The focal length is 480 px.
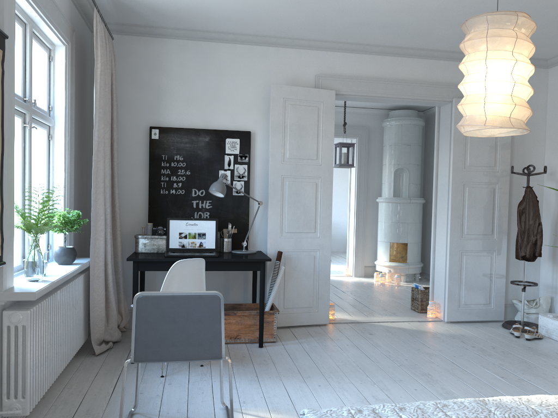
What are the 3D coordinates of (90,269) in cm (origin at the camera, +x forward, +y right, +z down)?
(365, -142, 39)

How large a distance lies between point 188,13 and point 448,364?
358cm

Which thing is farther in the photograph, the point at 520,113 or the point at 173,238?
the point at 173,238

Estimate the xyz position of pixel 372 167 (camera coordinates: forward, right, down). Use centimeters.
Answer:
(813, 157, -84)

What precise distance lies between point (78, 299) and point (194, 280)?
874 millimetres

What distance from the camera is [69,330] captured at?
3.28m

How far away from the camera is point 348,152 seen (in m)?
6.31

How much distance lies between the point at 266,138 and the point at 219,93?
619 millimetres

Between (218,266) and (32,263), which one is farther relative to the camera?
(218,266)

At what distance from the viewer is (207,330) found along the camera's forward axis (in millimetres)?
2364

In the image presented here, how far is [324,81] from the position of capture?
15.7 ft

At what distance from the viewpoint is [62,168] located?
360 cm

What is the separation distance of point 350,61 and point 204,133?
5.40 feet

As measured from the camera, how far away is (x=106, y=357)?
12.3 ft

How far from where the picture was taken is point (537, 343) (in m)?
4.41

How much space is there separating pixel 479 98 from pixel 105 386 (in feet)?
9.17

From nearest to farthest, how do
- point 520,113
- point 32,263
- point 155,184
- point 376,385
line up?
point 520,113 < point 32,263 < point 376,385 < point 155,184

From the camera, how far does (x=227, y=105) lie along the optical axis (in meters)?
4.67

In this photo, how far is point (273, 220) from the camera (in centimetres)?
462

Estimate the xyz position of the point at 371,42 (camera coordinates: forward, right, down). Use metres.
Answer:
(4.75, 0.91, -1.72)

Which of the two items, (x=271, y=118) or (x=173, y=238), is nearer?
(x=173, y=238)

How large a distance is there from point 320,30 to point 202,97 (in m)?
1.26

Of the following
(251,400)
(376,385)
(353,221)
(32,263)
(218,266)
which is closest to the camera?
(32,263)
